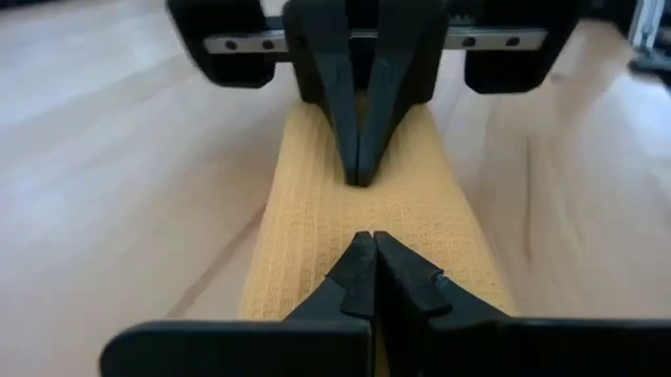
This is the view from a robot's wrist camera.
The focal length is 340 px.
Q1. If I'm looking through this camera, how far away is point (171, 184)?
A1. 19.1 cm

Q2. Which has the larger distance to the camera, point (240, 230) or point (40, 122)?
A2. Point (40, 122)

Q3. Guess how far point (120, 313) is from the lens.
A3. 13.0 cm

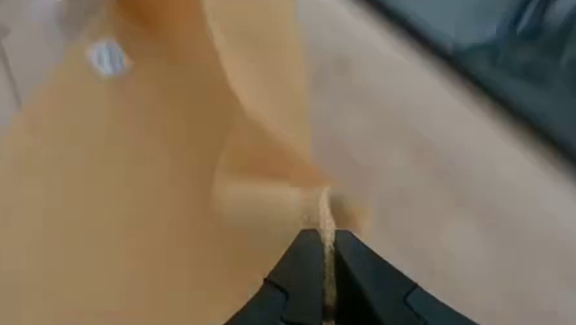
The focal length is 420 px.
Q4. If I'm looking through this camera, how far away is point (344, 168)?
A4. 43.5 cm

Q5. Which has the larger distance to the camera, point (16, 12) or point (432, 161)?
A5. Point (16, 12)

Q6. Guess how far point (317, 154) is from the lens.
A6. 44.5 cm

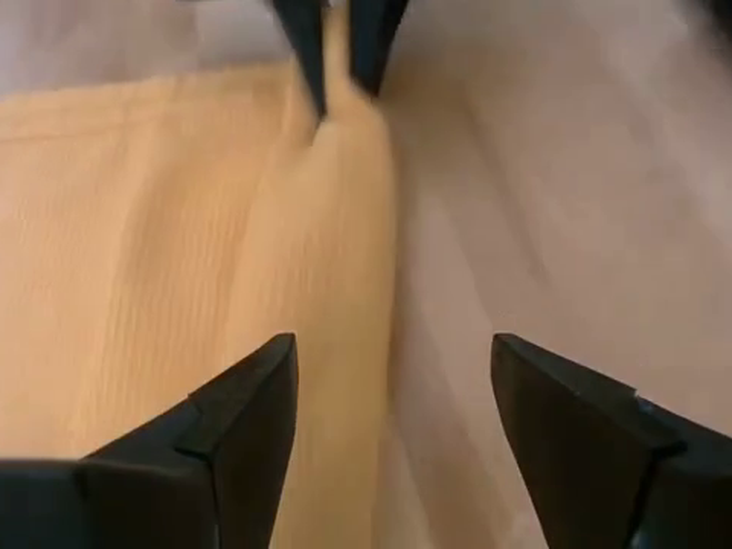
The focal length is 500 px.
Q7. If I'm looking through this camera, how far away is point (67, 263)?
A7. 24.7 cm

Q8. Which has the larger distance to the camera, point (726, 374) or point (571, 250)?
A8. Point (571, 250)

Q9. Guess how far point (447, 377) is from the lens.
A9. 19.9 cm

